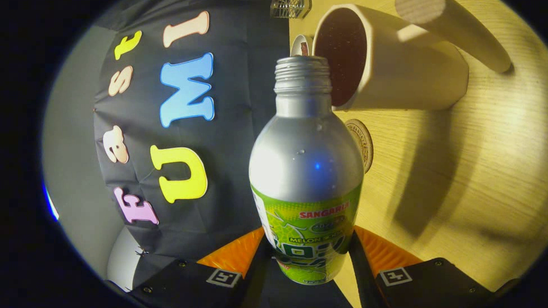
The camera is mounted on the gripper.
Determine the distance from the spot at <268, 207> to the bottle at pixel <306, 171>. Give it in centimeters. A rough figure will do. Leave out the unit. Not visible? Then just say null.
3

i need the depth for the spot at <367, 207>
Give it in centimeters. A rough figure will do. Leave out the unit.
29

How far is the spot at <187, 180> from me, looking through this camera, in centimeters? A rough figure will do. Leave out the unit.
83

